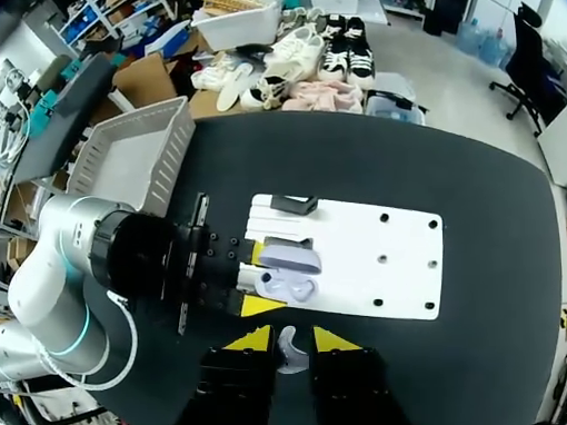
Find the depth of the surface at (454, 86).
135.4 centimeters
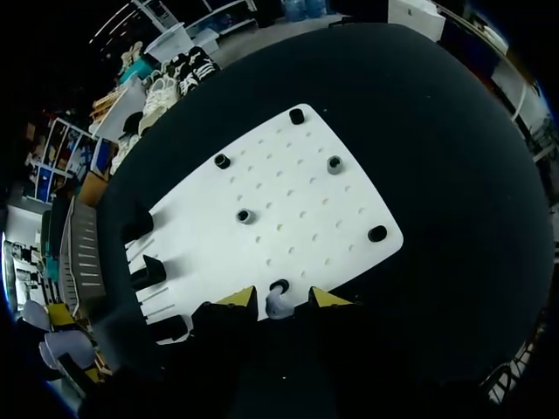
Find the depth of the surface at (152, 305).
16.5 centimeters
